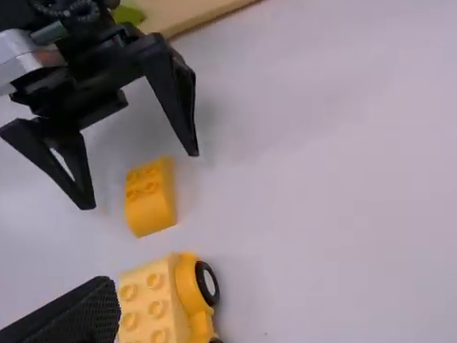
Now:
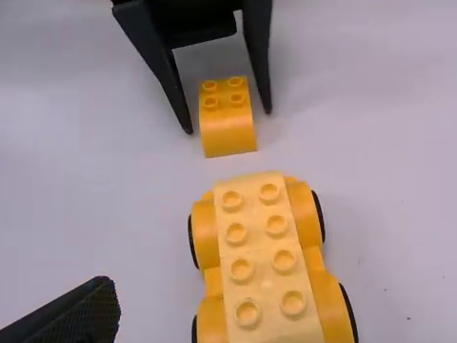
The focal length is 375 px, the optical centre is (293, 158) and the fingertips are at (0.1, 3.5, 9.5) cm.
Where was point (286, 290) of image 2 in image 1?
out of view
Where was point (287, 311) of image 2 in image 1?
out of view
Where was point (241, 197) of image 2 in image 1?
[133, 289]
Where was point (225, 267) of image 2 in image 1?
out of view
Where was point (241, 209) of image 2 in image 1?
[134, 298]
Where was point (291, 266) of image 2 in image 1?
[163, 341]
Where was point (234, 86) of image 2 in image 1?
[150, 173]
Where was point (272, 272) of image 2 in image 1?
out of view
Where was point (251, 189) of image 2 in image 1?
[142, 279]
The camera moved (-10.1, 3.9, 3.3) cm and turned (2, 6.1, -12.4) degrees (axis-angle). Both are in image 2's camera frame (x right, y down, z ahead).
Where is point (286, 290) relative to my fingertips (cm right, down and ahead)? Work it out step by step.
In image 1: out of view, so can't triangulate
Estimated depth ≈ 13.1 cm
Right of the camera = (x − centre x) × depth ÷ focal length = (286 − 293) × 13.1 ÷ 375 = -0.2 cm
Down from the camera = (y − centre y) × depth ÷ focal length = (290 − 158) × 13.1 ÷ 375 = 4.6 cm
From the fingertips = (right, down, depth) − fingertips = (-0.2, 4.6, 13.1) − (0.1, 3.5, 9.5) = (-0.3, 1.1, 3.6) cm
Would the fingertips close on that exact spot? no
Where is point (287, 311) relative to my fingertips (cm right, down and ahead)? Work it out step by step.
In image 1: out of view, so can't triangulate
Estimated depth ≈ 12.7 cm
Right of the camera = (x − centre x) × depth ÷ focal length = (287 − 293) × 12.7 ÷ 375 = -0.2 cm
Down from the camera = (y − centre y) × depth ÷ focal length = (311 − 158) × 12.7 ÷ 375 = 5.2 cm
From the fingertips = (right, down, depth) − fingertips = (-0.2, 5.2, 12.7) − (0.1, 3.5, 9.5) = (-0.3, 1.7, 3.2) cm
Would the fingertips close on that exact spot? no
